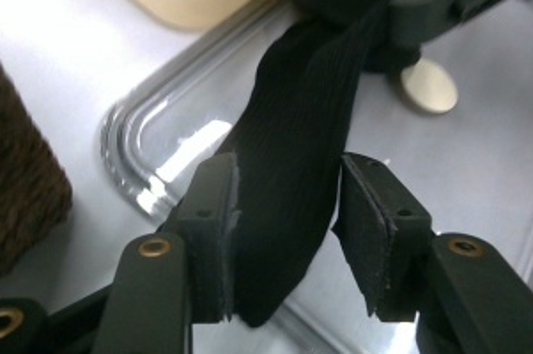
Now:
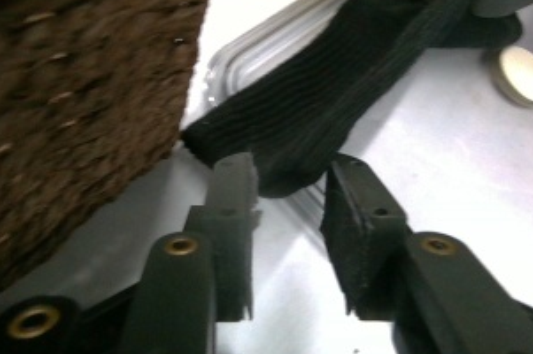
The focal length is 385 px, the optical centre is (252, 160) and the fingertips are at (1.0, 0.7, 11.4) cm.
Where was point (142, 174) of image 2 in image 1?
[38, 241]
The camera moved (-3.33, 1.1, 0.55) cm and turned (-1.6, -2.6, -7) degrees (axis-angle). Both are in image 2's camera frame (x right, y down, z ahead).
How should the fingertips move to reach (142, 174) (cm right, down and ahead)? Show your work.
In image 1: (38, 241)
Lens distortion: small
With the camera's turn undone = (38, 241) rotated by (1.6, 2.6, 7) degrees = (54, 203)
Shift in x = 54 - 142 = -88 px
Pixels from centre = 54 - 252 = -198 px
Depth = (focal length * move right - pixels from centre * move ahead) / shift = (385 * (-3.33) - (-198) * 0.55) / (-88) = (-1282.05 - (-108.9)) / (-88) = -1173.15 / (-88) = 13.3 cm
Right of the camera = (x - centre x) * depth / focal length = (142 - 252) * 13.3 / 385 = -3.8 cm
Down from the camera = (y - centre y) * depth / focal length = (174 - 160) * 13.3 / 385 = 0.5 cm
From the fingertips = (right, down, depth) - fingertips = (-3.8, 0.5, 13.3) - (1.0, 0.7, 11.4) = (-4.8, -0.2, 1.9) cm
Would the fingertips close on that exact spot? no
